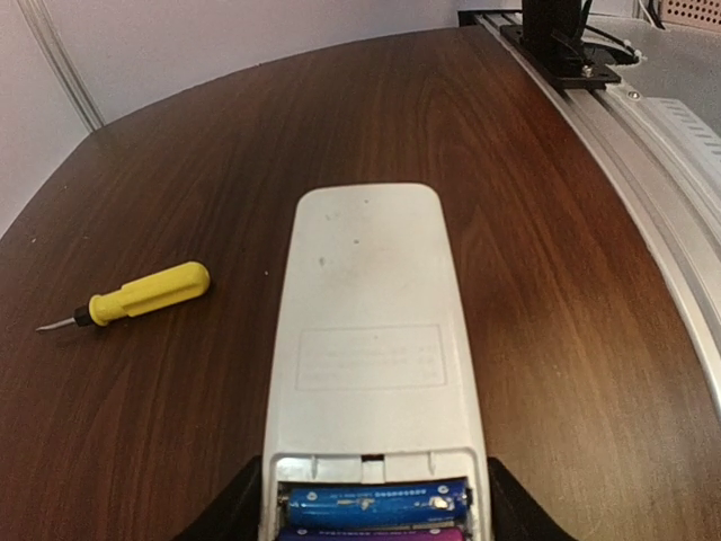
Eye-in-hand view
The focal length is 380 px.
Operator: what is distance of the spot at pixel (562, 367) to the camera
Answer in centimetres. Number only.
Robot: 12.7
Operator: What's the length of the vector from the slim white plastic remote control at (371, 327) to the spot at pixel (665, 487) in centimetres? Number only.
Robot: 11.6
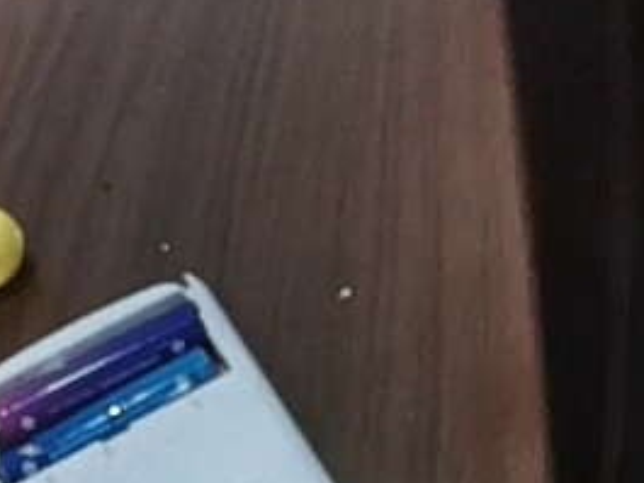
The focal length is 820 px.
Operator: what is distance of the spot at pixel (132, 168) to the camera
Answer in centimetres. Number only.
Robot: 19.7
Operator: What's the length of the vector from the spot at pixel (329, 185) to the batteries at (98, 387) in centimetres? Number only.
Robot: 7.2
